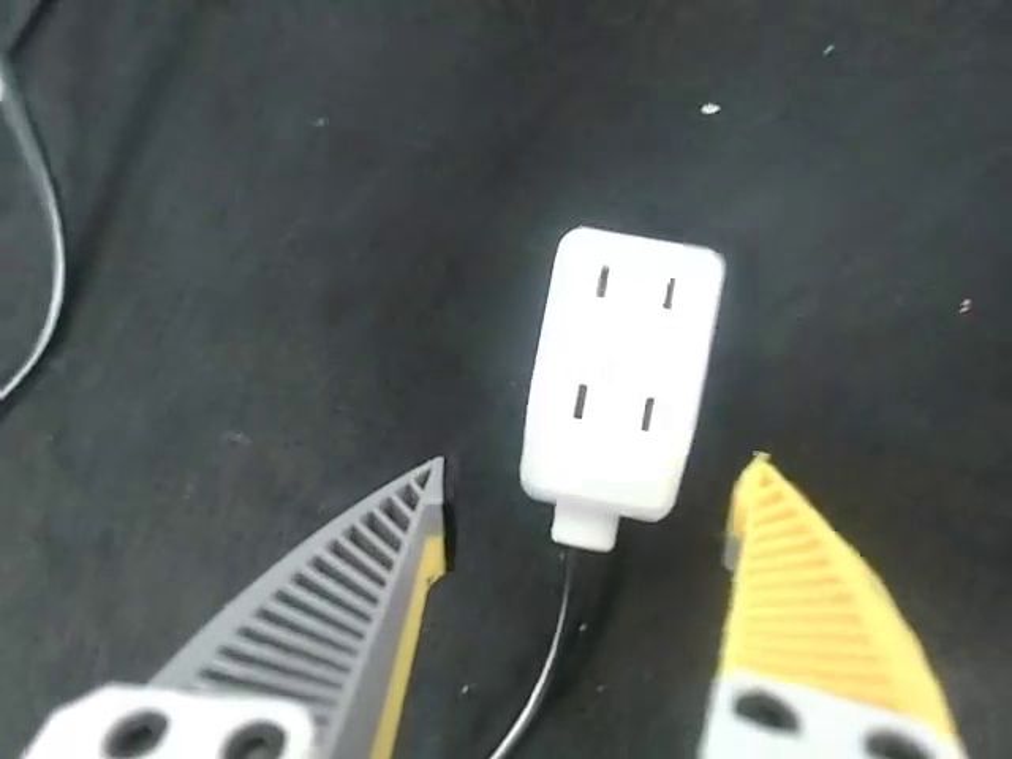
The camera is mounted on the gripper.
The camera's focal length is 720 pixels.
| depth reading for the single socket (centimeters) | 11.9 |
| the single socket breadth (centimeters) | 2.8 |
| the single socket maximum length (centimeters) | 5.4 |
